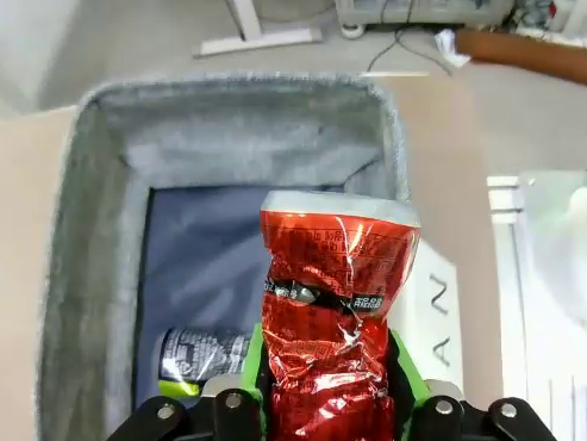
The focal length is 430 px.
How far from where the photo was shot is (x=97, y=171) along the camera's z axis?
0.32 meters

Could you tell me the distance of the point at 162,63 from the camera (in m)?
1.58

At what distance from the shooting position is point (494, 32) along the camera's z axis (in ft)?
4.50

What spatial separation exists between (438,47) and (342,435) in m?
1.59

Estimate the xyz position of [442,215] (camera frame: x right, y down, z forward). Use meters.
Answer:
(0.119, -0.005, 0.332)

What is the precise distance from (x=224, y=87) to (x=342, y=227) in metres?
0.21

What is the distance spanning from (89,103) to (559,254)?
0.45 m

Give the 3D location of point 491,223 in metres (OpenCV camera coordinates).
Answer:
(0.160, 0.001, 0.326)

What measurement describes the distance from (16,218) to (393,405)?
1.370 ft

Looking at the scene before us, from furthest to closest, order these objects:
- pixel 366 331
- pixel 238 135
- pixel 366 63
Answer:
pixel 366 63, pixel 238 135, pixel 366 331

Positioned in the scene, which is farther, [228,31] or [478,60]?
[228,31]

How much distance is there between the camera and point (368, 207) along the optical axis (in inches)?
4.61

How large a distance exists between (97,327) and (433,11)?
1.50m

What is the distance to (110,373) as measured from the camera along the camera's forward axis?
0.30 m

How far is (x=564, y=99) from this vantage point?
4.249 ft

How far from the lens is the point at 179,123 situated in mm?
314

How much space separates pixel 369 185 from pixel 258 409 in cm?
22.9

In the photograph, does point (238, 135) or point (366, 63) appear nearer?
point (238, 135)

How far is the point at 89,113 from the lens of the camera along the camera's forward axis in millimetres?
284

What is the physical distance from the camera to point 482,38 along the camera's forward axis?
1.37m

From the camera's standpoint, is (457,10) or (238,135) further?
(457,10)

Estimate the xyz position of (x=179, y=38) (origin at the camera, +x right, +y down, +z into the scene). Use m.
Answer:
(-0.462, -0.742, 1.615)

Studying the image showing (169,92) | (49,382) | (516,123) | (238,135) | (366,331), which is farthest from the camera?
(516,123)
